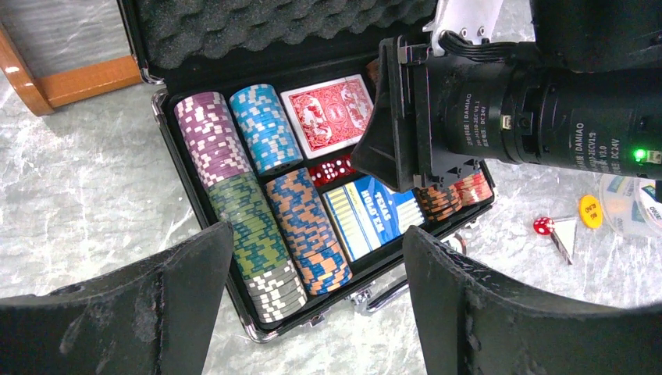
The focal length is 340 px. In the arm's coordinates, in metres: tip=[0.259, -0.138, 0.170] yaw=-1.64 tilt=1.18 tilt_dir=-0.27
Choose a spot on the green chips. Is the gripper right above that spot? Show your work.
Green chips: pixel (246, 223)
Spot straight below the gripper: (257, 246)
Gap right in the picture ~ -0.010 m
Gap up in the picture ~ 0.016 m
Picture right, in the arm's axes = (cos(yaw), sin(yaw)) = (cos(-1.64), sin(-1.64)) = (-0.069, -0.998)
Picture up, in the arm's axes = (-sin(yaw), cos(yaw)) = (0.998, -0.069)
Move = gap right * picture right + gap up * picture up = -0.010 * (-0.069, -0.998) + 0.016 * (0.998, -0.069) = (0.017, 0.009) m
Target = tip + move = (0.259, -0.138) + (0.017, 0.009) = (0.276, -0.129) m
Length of the move = sqrt(0.017**2 + 0.009**2) = 0.019 m
Lined up (within 0.02 m)? 0.019 < 0.02, so yes
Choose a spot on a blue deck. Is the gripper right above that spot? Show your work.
Blue deck: pixel (375, 215)
Spot straight below the gripper: (257, 246)
Gap right in the picture ~ 0.111 m
Gap up in the picture ~ 0.035 m
Picture right, in the arm's axes = (cos(yaw), sin(yaw)) = (cos(-1.64), sin(-1.64)) = (-0.069, -0.998)
Picture up, in the arm's axes = (-sin(yaw), cos(yaw)) = (0.998, -0.069)
Move = gap right * picture right + gap up * picture up = 0.111 * (-0.069, -0.998) + 0.035 * (0.998, -0.069) = (0.027, -0.113) m
Target = tip + move = (0.259, -0.138) + (0.027, -0.113) = (0.286, -0.251) m
Length of the move = sqrt(0.027**2 + (-0.113)**2) = 0.116 m
Lined up (within 0.02 m)? 0.116 >= 0.02, so no
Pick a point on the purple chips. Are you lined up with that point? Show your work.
Purple chips: pixel (207, 137)
Spot straight below the gripper: (257, 246)
Gap right in the picture ~ -0.042 m
Gap up in the picture ~ 0.077 m
Picture right, in the arm's axes = (cos(yaw), sin(yaw)) = (cos(-1.64), sin(-1.64)) = (-0.069, -0.998)
Picture up, in the arm's axes = (-sin(yaw), cos(yaw)) = (0.998, -0.069)
Move = gap right * picture right + gap up * picture up = -0.042 * (-0.069, -0.998) + 0.077 * (0.998, -0.069) = (0.080, 0.037) m
Target = tip + move = (0.259, -0.138) + (0.080, 0.037) = (0.339, -0.101) m
Length of the move = sqrt(0.080**2 + 0.037**2) = 0.088 m
Lined up (within 0.02 m)? 0.088 >= 0.02, so no
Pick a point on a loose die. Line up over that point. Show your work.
Loose die: pixel (541, 225)
Spot straight below the gripper: (257, 246)
Gap right in the picture ~ 0.375 m
Gap up in the picture ~ 0.044 m
Picture right, in the arm's axes = (cos(yaw), sin(yaw)) = (cos(-1.64), sin(-1.64)) = (-0.069, -0.998)
Picture up, in the arm's axes = (-sin(yaw), cos(yaw)) = (0.998, -0.069)
Move = gap right * picture right + gap up * picture up = 0.375 * (-0.069, -0.998) + 0.044 * (0.998, -0.069) = (0.018, -0.377) m
Target = tip + move = (0.259, -0.138) + (0.018, -0.377) = (0.277, -0.515) m
Length of the move = sqrt(0.018**2 + (-0.377)**2) = 0.377 m
Lined up before the move (within 0.02 m)? 0.377 >= 0.02, so no
